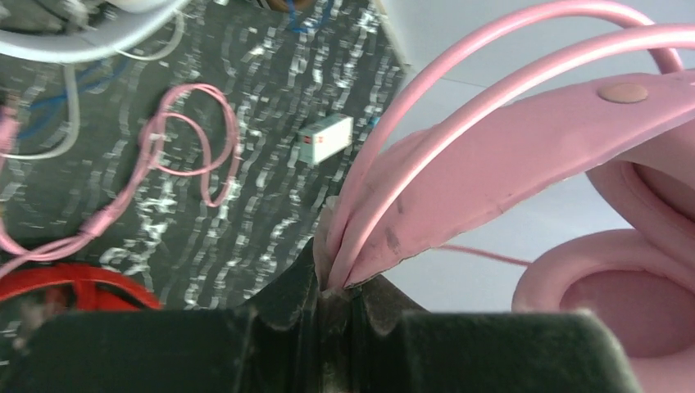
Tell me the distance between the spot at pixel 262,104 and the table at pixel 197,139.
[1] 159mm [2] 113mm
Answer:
2
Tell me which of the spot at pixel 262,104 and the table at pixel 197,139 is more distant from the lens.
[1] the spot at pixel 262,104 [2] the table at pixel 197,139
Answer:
1
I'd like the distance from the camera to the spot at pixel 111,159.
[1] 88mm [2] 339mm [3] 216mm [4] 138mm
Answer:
2
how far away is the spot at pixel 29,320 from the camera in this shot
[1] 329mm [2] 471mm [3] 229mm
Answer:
1
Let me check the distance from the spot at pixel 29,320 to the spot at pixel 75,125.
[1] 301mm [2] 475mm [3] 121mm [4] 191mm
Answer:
4
